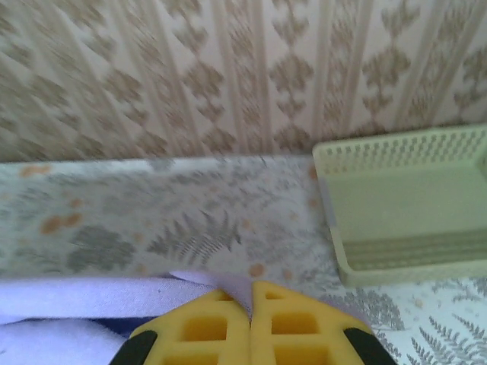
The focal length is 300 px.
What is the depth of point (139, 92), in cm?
50.7
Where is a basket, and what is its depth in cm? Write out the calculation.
Location: (405, 194)
Opposite edges: (399, 134), (412, 280)
Apparent span = sqrt((412 - 399)^2 + (280 - 134)^2) = 147 px
True span ≈ 21.6 cm
Distance from the camera = focal length * true span / apparent span = 300 * 21.6 / 147 = 44.1 cm
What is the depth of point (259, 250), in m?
0.46
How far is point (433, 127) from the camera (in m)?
0.52
